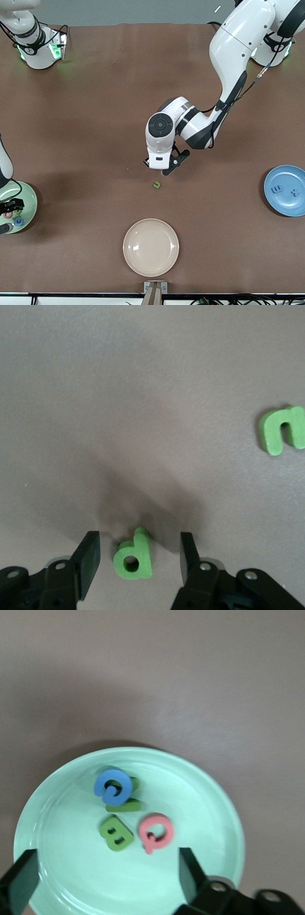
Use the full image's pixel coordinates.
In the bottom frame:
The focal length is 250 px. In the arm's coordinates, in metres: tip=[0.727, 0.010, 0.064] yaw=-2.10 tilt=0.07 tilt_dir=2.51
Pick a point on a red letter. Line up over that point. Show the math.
Red letter: pixel (155, 832)
Where the gripper would land: (112, 818)
Offset right in the image ~ 0.039 m
Offset up in the image ~ -0.017 m
Image right, in the arm's axes = (cos(yaw), sin(yaw)) = (cos(-2.10), sin(-2.10)) = (-0.505, -0.863)
Image up, in the arm's axes = (-sin(yaw), cos(yaw)) = (0.863, -0.505)
Move = offset right * image right + offset up * image up = 0.039 * (-0.505, -0.863) + (-0.017) * (0.863, -0.505) = (-0.034, -0.025) m
New position = tip + move = (0.727, 0.010) + (-0.034, -0.025) = (0.693, -0.015) m
Length of the move = sqrt((-0.034)**2 + (-0.025)**2) = 0.042 m
Already lined up (within 0.02 m)? 0.042 >= 0.02, so no
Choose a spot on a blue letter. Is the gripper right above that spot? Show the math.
Blue letter: pixel (112, 787)
Where the gripper would land: (112, 818)
Offset right in the image ~ 0.001 m
Offset up in the image ~ 0.032 m
Image right, in the arm's axes = (cos(yaw), sin(yaw)) = (cos(-2.10), sin(-2.10)) = (-0.505, -0.863)
Image up, in the arm's axes = (-sin(yaw), cos(yaw)) = (0.863, -0.505)
Move = offset right * image right + offset up * image up = 0.001 * (-0.505, -0.863) + 0.032 * (0.863, -0.505) = (0.027, -0.017) m
New position = tip + move = (0.727, 0.010) + (0.027, -0.017) = (0.754, -0.007) m
Length of the move = sqrt(0.027**2 + (-0.017)**2) = 0.032 m
Lined up (within 0.02 m)? 0.032 >= 0.02, so no
